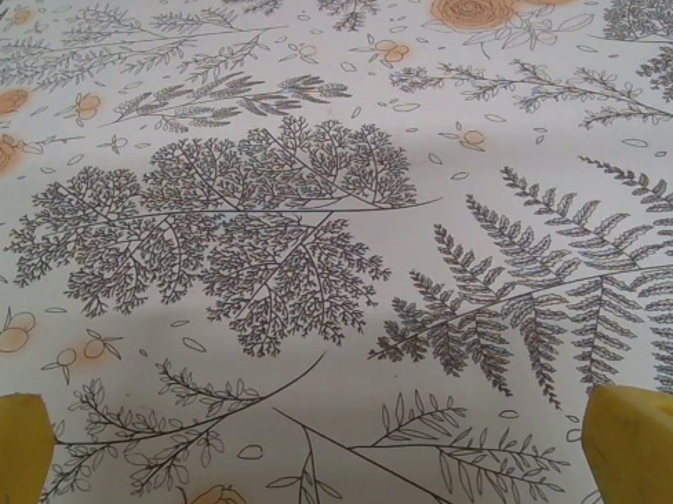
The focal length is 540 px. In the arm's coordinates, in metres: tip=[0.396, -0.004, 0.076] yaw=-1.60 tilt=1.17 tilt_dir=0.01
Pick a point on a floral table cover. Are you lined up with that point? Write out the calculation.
Floral table cover: at (315, 190)
Going straight down, the gripper lands at: (338, 499)
Offset right in the image ~ -0.004 m
Offset up in the image ~ 0.107 m
Image right, in the arm's axes = (cos(yaw), sin(yaw)) = (cos(-1.60), sin(-1.60)) = (-0.029, -1.000)
Image up, in the arm's axes = (-sin(yaw), cos(yaw)) = (1.000, -0.029)
Move = offset right * image right + offset up * image up = -0.004 * (-0.029, -1.000) + 0.107 * (1.000, -0.029) = (0.107, 0.001) m
Goal = tip + move = (0.396, -0.004) + (0.107, 0.001) = (0.503, -0.003) m
Distance to move = sqrt(0.107**2 + 0.001**2) = 0.107 m
Lined up (within 0.02 m)? 0.107 >= 0.02, so no
